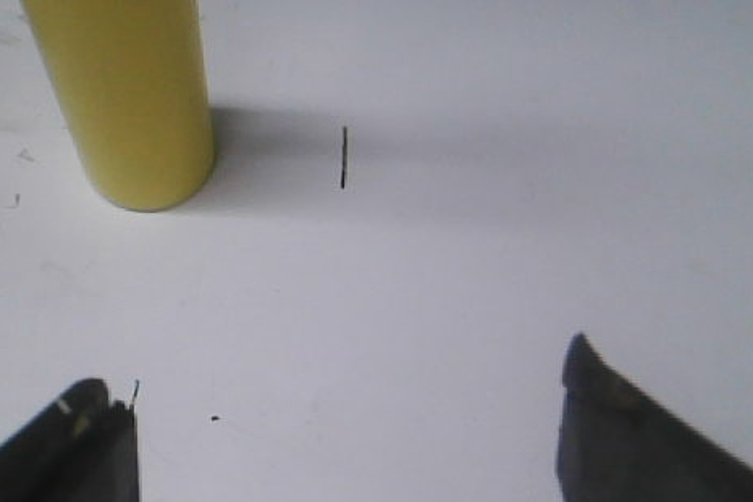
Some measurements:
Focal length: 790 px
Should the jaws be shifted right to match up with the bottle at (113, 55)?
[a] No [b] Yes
a

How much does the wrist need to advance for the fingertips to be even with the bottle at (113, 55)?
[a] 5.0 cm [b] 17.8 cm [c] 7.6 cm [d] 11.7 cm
b

